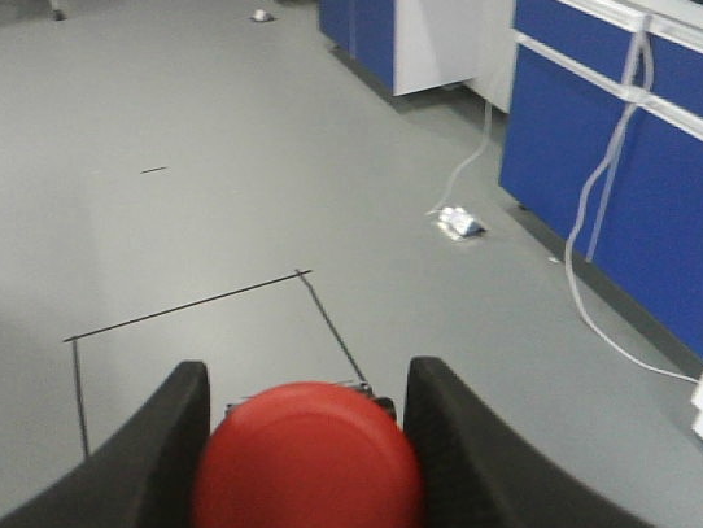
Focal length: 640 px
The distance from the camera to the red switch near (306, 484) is nine centimetres.
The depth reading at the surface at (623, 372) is one hundred forty-five centimetres.
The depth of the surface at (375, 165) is two hundred fourteen centimetres.
